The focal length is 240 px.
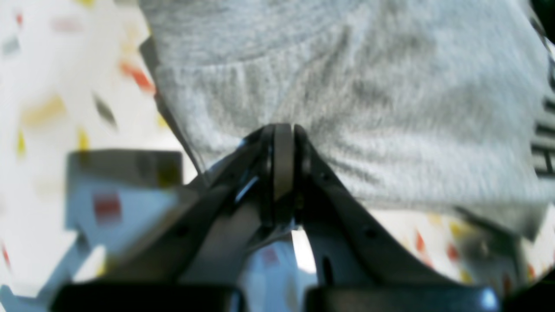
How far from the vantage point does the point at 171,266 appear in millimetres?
51

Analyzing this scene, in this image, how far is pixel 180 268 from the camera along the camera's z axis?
5.1cm

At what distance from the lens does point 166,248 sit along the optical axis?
5.6cm

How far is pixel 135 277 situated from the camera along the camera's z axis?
0.048 m

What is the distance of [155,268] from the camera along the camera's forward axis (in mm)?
51

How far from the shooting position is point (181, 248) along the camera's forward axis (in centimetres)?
5.7
